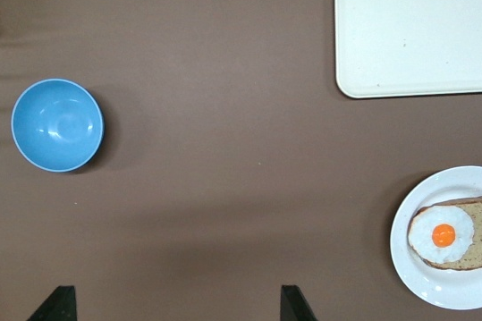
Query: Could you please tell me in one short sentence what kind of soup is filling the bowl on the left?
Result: There is no soup in the bowl, as it is empty.
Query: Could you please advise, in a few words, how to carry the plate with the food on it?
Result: Keep it level and steady.
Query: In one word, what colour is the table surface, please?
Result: Brown
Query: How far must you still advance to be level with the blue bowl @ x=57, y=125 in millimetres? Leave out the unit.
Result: 384
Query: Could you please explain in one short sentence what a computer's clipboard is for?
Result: It temporarily holds copied or cut data so that it can be pasted elsewhere.
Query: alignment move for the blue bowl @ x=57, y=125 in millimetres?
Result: 215 to the left and 86 up
